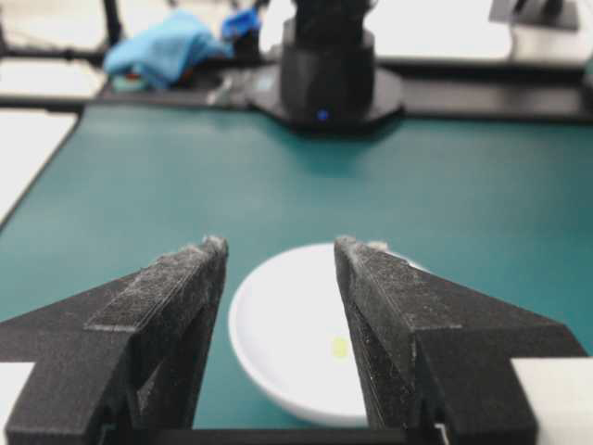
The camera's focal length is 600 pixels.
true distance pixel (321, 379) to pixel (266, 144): 14.7 inches
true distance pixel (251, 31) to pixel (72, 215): 21.3 inches
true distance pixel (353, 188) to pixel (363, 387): 21.0 inches
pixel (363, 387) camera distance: 5.0 inches
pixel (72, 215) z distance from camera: 23.8 inches
